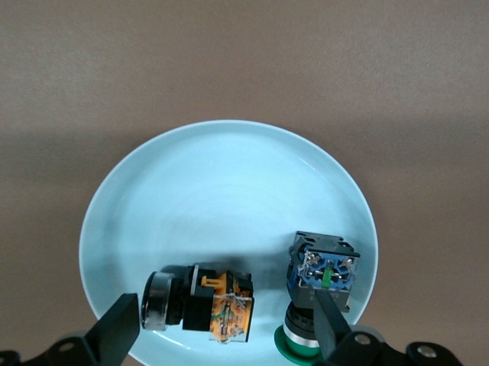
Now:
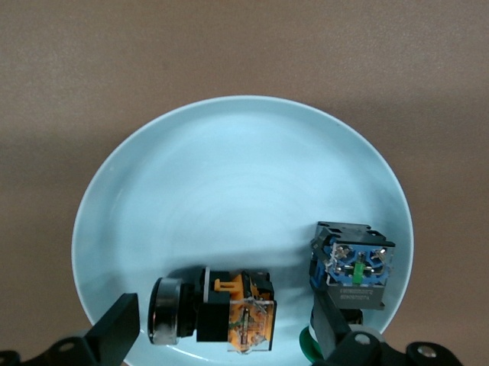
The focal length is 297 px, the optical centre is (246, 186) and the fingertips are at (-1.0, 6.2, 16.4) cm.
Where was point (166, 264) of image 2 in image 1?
[160, 260]
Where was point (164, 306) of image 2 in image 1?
[156, 296]
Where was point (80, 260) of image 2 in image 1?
[86, 251]
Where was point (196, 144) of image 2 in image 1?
[193, 157]
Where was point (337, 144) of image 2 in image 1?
[315, 165]
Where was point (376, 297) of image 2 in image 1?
[342, 301]
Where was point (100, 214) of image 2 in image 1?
[106, 213]
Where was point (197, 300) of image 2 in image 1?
[184, 293]
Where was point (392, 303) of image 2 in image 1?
[357, 307]
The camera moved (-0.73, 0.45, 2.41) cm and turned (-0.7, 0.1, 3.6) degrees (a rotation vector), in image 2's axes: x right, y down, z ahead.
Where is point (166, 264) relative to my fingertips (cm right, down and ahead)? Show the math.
Match in image 1: (160, 260)
Lens distortion: small
Without the rotation = (160, 260) rotated by (0.7, -0.1, -3.6) degrees = (164, 261)
Parallax in y = 261 - 264 = -3 px, too small to triangulate
Depth ~ 17.9 cm
Right of the camera = (x - centre x) * depth / focal length = (166 - 246) * 17.9 / 297 = -4.8 cm
Down from the camera = (y - centre y) * depth / focal length = (264 - 186) * 17.9 / 297 = 4.7 cm
From the fingertips = (right, down, depth) - fingertips = (-4.8, 4.7, 17.9) - (-1.0, 6.2, 16.4) = (-3.8, -1.5, 1.5) cm
Would closing now pinch that exact spot? no
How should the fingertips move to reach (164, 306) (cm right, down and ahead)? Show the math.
Match in image 1: (156, 296)
Lens distortion: small
Without the rotation = (156, 296) rotated by (0.7, -0.1, -3.6) degrees = (163, 297)
Parallax in y = 297 - 306 = -9 px, too small to triangulate
Depth ~ 15.3 cm
Right of the camera = (x - centre x) * depth / focal length = (164 - 246) * 15.3 / 297 = -4.2 cm
Down from the camera = (y - centre y) * depth / focal length = (306 - 186) * 15.3 / 297 = 6.2 cm
From the fingertips = (right, down, depth) - fingertips = (-4.2, 6.2, 15.3) - (-1.0, 6.2, 16.4) = (-3.2, 0.0, -1.1) cm
Would closing now pinch that exact spot? maybe
